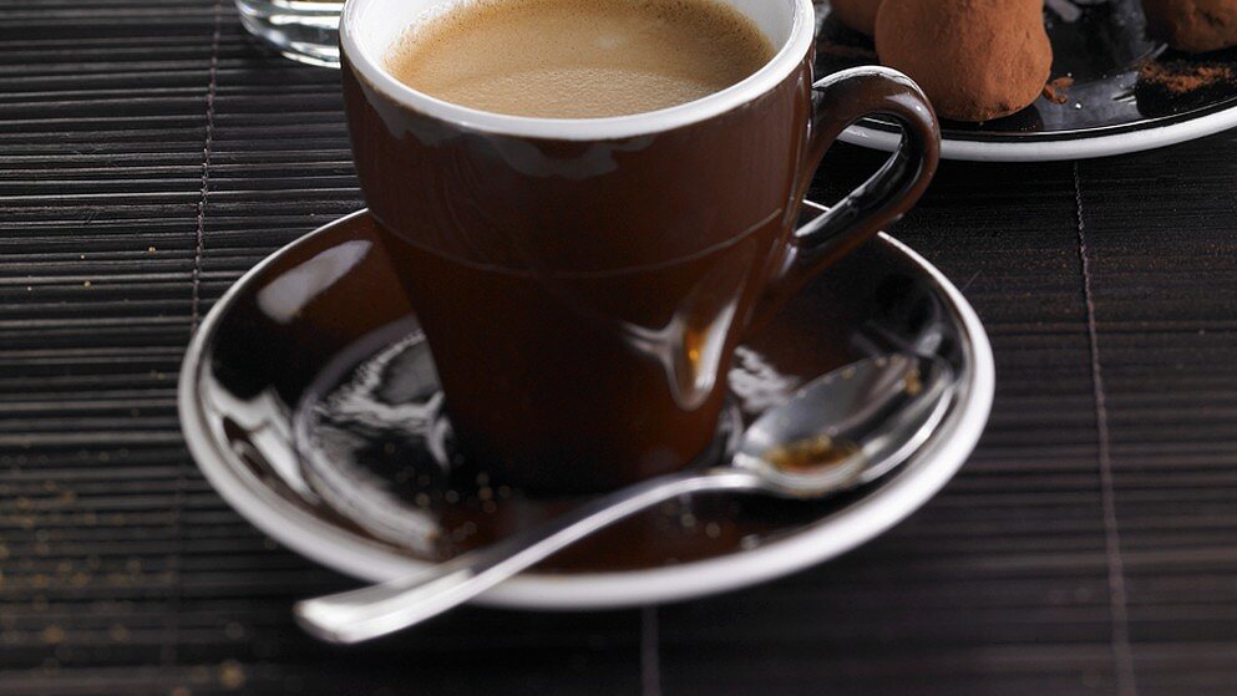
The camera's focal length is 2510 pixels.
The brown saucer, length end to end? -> 116 mm.
